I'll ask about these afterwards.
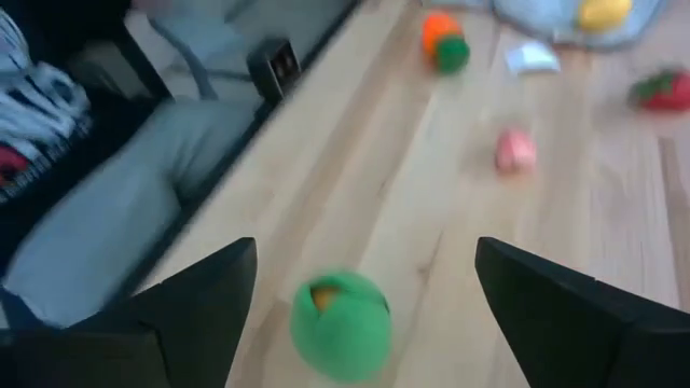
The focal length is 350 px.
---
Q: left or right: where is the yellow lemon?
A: right
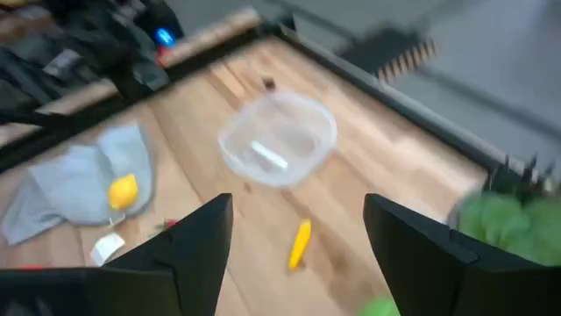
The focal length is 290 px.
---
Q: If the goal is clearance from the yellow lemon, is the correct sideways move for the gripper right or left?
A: right
